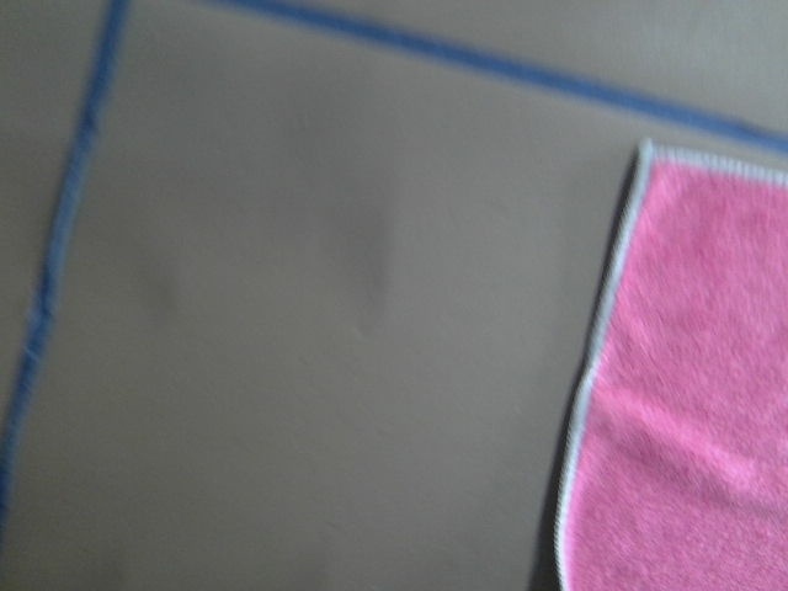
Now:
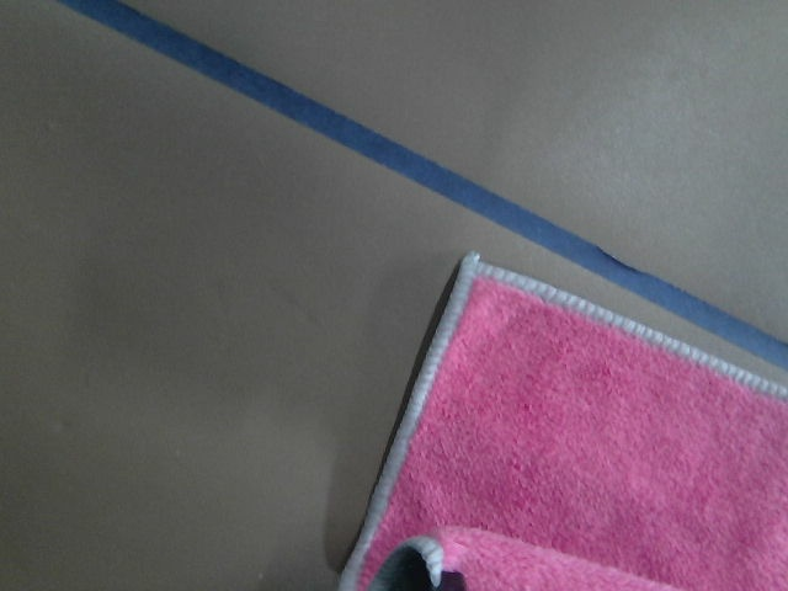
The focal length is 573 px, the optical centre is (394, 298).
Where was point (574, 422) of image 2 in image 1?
[740, 259]
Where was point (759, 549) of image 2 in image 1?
out of view
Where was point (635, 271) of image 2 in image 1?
[779, 130]
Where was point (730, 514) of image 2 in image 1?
out of view
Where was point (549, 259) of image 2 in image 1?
[707, 132]
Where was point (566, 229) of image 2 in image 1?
[719, 105]
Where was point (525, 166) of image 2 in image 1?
[679, 59]
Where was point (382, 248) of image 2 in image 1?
[574, 147]
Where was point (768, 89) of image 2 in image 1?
out of view
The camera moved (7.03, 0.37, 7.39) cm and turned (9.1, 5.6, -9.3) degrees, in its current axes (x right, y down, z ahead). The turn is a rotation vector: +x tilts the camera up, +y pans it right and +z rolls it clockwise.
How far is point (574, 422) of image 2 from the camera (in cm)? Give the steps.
Match in image 1: (740, 259)
Lens distortion: small
Corrected for the turn = (740, 259) rotated by (-9.1, -5.6, 9.3) degrees = (665, 399)
Disparity in x = 665 - 574 = 91 px
Pixels from centre = 665 - 394 = 271 px
Depth = (focal length * move right - pixels from centre * move ahead) / disparity = (573 * 7.03 - 271 * 7.39) / 91 = (4028.19 - 2002.69) / 91 = 2025.5 / 91 = 22.3 cm
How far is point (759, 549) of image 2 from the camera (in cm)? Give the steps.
Match in image 1: out of view, so can't triangulate
Depth by eye ≈ 22.7 cm
